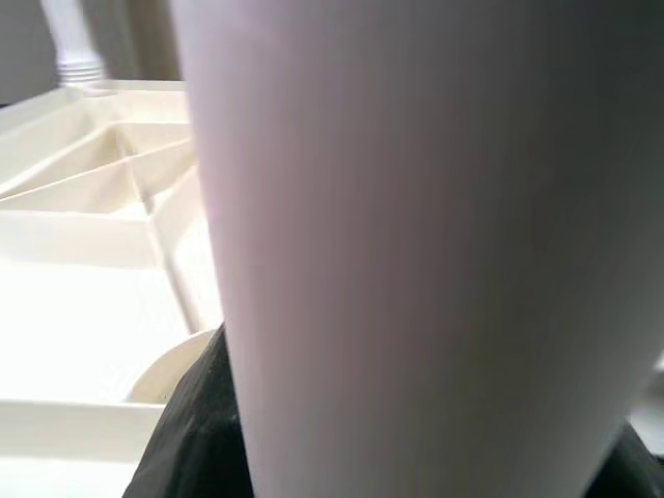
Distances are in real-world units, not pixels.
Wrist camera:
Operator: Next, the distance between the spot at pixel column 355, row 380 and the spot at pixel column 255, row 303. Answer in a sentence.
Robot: I get 1.9 cm.
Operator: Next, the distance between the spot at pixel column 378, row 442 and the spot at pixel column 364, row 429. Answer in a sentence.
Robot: I get 0.4 cm.
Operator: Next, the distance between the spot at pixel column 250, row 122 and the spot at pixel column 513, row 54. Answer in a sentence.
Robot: I get 3.0 cm.
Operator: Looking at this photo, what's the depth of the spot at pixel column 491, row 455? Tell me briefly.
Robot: Close to 6.6 cm.
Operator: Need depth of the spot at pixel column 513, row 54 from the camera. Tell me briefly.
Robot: Around 4.4 cm.
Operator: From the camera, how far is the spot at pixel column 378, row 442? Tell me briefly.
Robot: Maybe 6.5 cm.
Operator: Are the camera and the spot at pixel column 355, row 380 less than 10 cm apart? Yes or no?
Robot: yes
